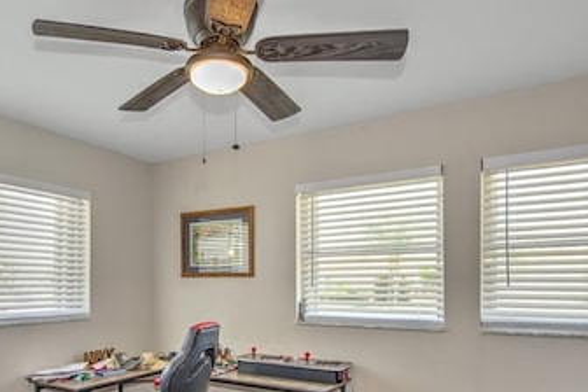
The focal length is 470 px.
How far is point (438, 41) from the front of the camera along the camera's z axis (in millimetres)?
2411

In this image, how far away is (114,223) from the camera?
370 cm

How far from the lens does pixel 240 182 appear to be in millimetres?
3792

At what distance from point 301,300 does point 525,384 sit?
1443mm

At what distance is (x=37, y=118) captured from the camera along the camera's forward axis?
2.94m

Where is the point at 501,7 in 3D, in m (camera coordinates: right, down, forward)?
(0.79, -0.73, 2.18)

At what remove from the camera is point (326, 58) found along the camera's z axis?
1802 millimetres

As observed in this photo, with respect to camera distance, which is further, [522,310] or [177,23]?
[522,310]

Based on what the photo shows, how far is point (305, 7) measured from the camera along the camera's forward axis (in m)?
2.01

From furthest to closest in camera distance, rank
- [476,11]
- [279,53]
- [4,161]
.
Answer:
[4,161]
[476,11]
[279,53]

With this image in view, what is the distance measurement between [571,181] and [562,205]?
0.45 feet

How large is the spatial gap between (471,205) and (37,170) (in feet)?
9.35

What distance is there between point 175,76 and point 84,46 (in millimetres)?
650

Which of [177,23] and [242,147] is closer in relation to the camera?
[177,23]

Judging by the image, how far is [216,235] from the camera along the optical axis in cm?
382

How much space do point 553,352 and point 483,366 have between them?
14.0 inches

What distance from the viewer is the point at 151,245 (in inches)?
160

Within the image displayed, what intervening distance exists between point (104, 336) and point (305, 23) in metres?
2.73

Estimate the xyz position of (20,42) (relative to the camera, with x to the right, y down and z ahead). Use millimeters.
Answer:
(-1264, -701, 2067)

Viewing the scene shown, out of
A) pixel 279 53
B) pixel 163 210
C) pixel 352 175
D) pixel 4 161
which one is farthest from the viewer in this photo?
pixel 163 210

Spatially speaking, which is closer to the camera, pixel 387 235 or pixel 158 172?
pixel 387 235

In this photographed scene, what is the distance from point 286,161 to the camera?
12.0 ft

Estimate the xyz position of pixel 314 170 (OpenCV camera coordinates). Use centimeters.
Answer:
(11, -16, 356)
